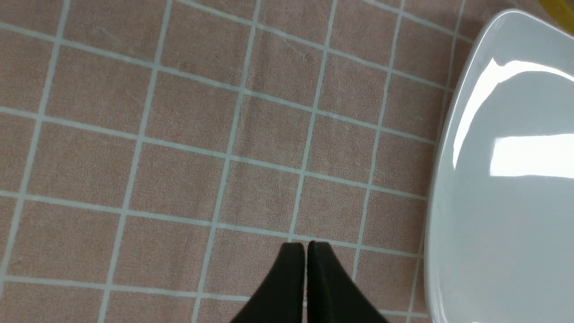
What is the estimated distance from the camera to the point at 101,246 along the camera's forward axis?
0.688ft

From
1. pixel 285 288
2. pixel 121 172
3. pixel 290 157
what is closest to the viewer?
pixel 285 288

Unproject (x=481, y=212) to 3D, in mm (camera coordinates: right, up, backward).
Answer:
(140, -33, -297)

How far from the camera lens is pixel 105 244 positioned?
21.0 cm

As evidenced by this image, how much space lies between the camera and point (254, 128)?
0.240 meters

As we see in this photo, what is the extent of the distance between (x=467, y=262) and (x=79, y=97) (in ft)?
0.882

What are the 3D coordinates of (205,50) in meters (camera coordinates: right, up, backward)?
(-0.047, 0.066, -0.229)

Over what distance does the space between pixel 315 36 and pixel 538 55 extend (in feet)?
0.589

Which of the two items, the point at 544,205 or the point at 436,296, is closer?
the point at 436,296

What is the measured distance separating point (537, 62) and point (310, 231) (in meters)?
0.219

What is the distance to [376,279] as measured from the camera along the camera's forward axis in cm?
27.0

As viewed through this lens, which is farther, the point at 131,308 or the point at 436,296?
the point at 436,296

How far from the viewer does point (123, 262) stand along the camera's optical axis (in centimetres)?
21.4

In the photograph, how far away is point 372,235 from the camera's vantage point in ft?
0.884

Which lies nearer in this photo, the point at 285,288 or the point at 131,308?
the point at 285,288

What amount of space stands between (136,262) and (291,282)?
151 millimetres

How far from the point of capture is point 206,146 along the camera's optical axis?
230 millimetres

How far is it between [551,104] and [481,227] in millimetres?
117

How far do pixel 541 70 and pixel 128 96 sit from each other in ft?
0.973

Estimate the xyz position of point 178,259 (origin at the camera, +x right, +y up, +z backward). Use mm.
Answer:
(-61, -51, -224)

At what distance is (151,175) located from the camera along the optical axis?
21.9 centimetres

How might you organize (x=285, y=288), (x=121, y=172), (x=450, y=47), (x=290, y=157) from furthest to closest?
(x=450, y=47) > (x=290, y=157) > (x=121, y=172) > (x=285, y=288)

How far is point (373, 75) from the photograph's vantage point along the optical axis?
0.884 feet
